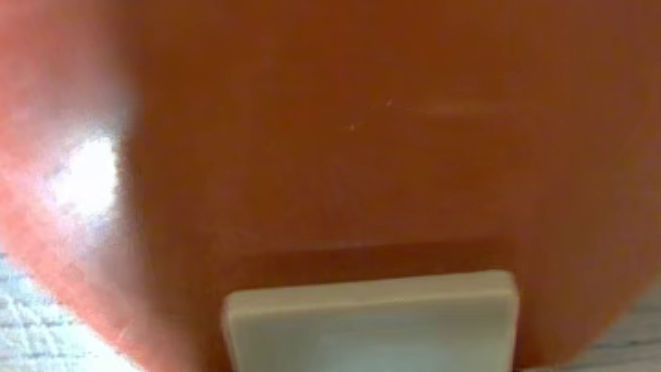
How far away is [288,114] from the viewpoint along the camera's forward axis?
0.239 feet

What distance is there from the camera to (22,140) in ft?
0.245

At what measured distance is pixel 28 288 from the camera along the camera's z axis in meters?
0.087

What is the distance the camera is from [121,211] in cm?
7.9

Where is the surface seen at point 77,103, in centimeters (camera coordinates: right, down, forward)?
(-3.0, -1.0, 7.2)

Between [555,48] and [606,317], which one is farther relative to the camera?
[606,317]

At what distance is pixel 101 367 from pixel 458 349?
0.186ft

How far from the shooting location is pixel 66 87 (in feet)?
0.234

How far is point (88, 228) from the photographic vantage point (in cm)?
8.1

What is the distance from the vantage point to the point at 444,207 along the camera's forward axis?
0.079 meters

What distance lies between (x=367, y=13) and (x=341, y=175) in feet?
0.067

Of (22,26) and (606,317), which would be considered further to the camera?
(606,317)

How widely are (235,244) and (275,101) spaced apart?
0.021m

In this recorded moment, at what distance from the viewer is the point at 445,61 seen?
69 mm

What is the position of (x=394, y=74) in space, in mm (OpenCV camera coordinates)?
(8, -13, 70)

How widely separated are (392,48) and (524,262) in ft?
0.120

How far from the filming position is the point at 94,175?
0.077 m

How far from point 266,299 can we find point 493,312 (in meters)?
0.027

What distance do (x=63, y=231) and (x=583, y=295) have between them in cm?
7.4

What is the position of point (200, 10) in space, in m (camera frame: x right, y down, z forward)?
(-0.014, -0.019, 0.067)

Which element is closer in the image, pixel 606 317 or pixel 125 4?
pixel 125 4
